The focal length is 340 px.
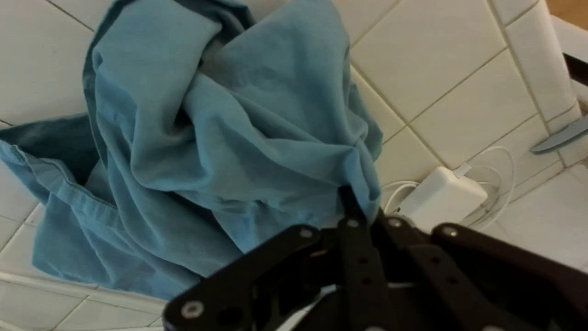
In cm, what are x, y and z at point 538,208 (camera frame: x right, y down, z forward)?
(32.9, 5.5, 45.7)

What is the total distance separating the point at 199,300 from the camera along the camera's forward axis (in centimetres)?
8.8

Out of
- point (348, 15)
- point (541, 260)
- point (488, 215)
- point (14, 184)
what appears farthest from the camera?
point (488, 215)

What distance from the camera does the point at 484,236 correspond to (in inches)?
4.62

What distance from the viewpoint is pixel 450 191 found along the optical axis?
394mm

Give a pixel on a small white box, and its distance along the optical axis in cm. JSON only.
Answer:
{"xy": [443, 198], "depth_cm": 40.1}

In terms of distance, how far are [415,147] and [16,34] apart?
14.39 inches

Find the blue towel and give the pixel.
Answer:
[238, 142]

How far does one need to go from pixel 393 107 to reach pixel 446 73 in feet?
0.188

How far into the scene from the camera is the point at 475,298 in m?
0.080

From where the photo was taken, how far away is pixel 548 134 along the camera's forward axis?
0.414m

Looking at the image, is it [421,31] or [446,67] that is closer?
[421,31]

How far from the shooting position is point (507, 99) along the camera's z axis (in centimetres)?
36.3

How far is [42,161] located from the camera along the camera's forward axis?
0.898 feet

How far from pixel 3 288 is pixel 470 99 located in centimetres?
57.2

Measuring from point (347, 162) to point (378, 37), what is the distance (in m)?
0.173

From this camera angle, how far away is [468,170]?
0.404 metres

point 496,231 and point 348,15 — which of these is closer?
point 348,15

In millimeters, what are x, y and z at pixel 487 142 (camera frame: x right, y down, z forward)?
(227, -29, 401)
